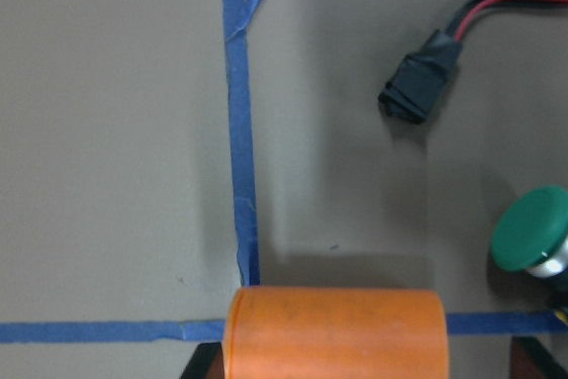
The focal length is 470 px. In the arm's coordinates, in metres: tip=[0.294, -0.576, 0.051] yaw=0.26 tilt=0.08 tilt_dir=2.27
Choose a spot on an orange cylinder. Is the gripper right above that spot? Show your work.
Orange cylinder: at (337, 349)
Spot straight below the gripper: (362, 350)
Error right in the picture ≈ -0.009 m
Error up in the picture ≈ 0.001 m
Picture right, in the arm's axes = (cos(yaw), sin(yaw)) = (cos(0.26), sin(0.26)) = (0.966, 0.257)
Picture up, in the arm's axes = (-sin(yaw), cos(yaw)) = (-0.257, 0.966)
Move = error right × picture right + error up × picture up = -0.009 × (0.966, 0.257) + 0.001 × (-0.257, 0.966) = (-0.009, -0.001) m
Target = tip + move = (0.294, -0.576) + (-0.009, -0.001) = (0.285, -0.577) m
Distance to move = √((-0.009)² + (-0.001)²) = 0.009 m
Lined up (within 0.02 m)? 0.009 < 0.02, so yes
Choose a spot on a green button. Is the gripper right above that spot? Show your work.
Green button: at (536, 232)
Spot straight below the gripper: (362, 350)
Error right in the picture ≈ 0.065 m
Error up in the picture ≈ 0.037 m
Picture right, in the arm's axes = (cos(yaw), sin(yaw)) = (cos(0.26), sin(0.26)) = (0.966, 0.257)
Picture up, in the arm's axes = (-sin(yaw), cos(yaw)) = (-0.257, 0.966)
Move = error right × picture right + error up × picture up = 0.065 × (0.966, 0.257) + 0.037 × (-0.257, 0.966) = (0.053, 0.052) m
Target = tip + move = (0.294, -0.576) + (0.053, 0.052) = (0.347, -0.524) m
Distance to move = √(0.053² + 0.052²) = 0.074 m
Lined up (within 0.02 m)? 0.074 ≥ 0.02, so no
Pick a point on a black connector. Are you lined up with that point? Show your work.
Black connector: at (419, 90)
Spot straight below the gripper: (362, 350)
Error right in the picture ≈ 0.026 m
Error up in the picture ≈ 0.093 m
Picture right, in the arm's axes = (cos(yaw), sin(yaw)) = (cos(0.26), sin(0.26)) = (0.966, 0.257)
Picture up, in the arm's axes = (-sin(yaw), cos(yaw)) = (-0.257, 0.966)
Move = error right × picture right + error up × picture up = 0.026 × (0.966, 0.257) + 0.093 × (-0.257, 0.966) = (0.001, 0.097) m
Target = tip + move = (0.294, -0.576) + (0.001, 0.097) = (0.295, -0.479) m
Distance to move = √(0.001² + 0.097²) = 0.097 m
Lined up (within 0.02 m)? 0.097 ≥ 0.02, so no
